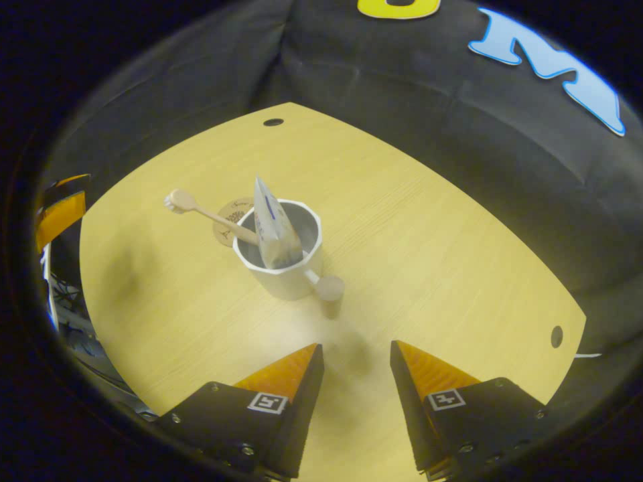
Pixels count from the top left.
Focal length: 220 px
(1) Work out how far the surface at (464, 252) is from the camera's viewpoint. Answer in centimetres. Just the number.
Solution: 29.9
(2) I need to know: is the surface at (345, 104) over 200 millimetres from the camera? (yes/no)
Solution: Yes
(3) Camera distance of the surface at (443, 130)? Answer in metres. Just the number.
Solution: 0.374
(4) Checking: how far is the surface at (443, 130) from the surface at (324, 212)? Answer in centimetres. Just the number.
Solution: 36.0
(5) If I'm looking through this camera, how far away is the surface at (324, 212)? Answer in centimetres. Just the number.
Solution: 34.4
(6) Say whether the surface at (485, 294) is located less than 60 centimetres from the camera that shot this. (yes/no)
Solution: Yes
